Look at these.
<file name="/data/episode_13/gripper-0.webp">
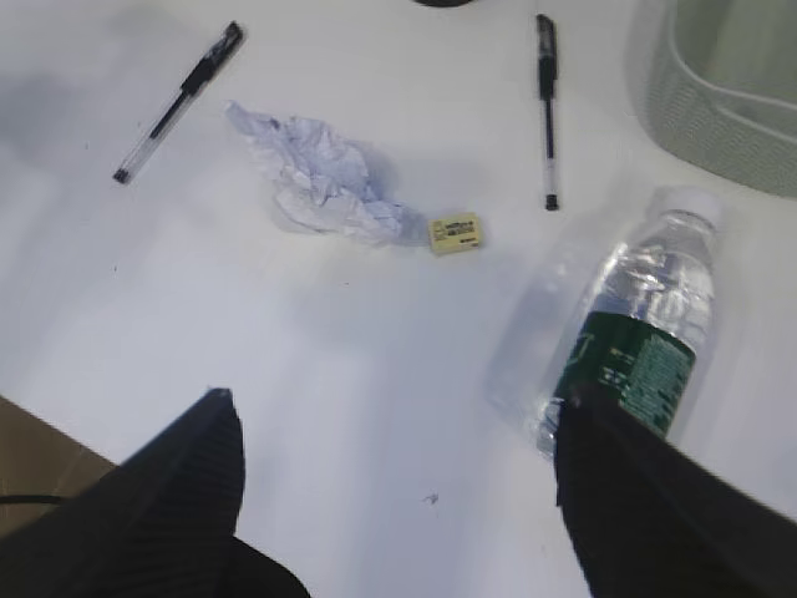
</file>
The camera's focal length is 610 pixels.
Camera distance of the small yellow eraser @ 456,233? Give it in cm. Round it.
39 centimeters

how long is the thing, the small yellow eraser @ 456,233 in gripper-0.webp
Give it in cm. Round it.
3 centimeters

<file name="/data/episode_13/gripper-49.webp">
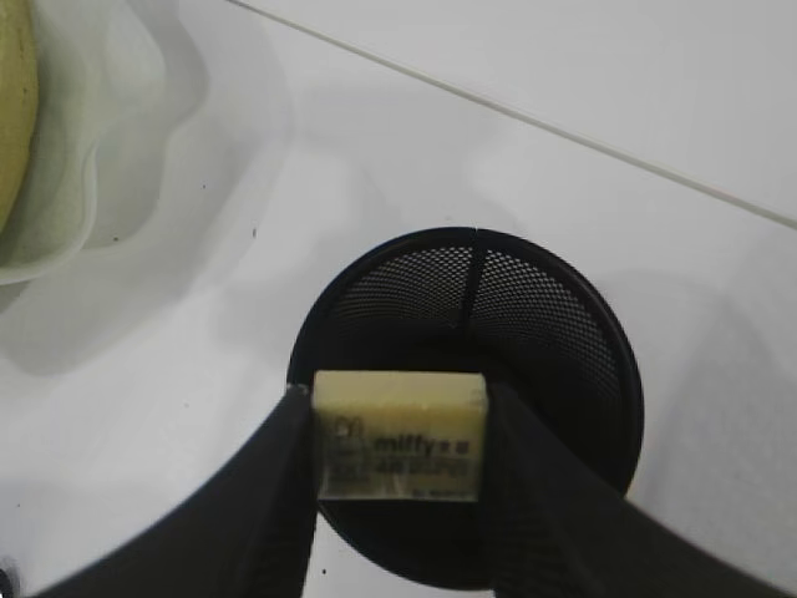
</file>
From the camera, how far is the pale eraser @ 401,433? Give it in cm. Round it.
11 centimeters

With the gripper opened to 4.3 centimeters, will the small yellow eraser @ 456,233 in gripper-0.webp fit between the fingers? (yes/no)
yes

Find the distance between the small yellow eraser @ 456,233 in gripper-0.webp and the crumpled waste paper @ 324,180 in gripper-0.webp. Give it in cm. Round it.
9 centimeters

